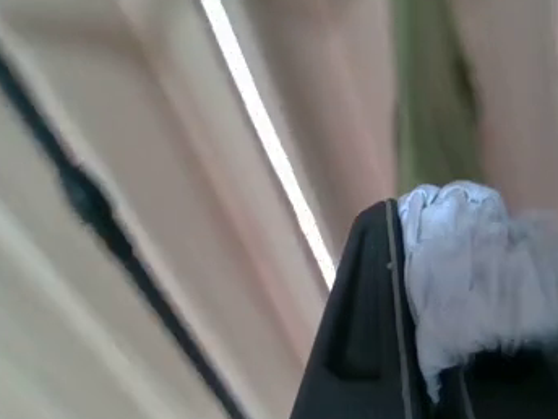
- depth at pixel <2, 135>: 31 in
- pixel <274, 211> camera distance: 31 in
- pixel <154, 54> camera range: 27 in
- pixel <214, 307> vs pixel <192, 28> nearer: pixel <192, 28>
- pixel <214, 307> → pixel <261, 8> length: 19 in
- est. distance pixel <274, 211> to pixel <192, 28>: 11 in
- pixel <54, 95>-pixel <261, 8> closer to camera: pixel <261, 8>
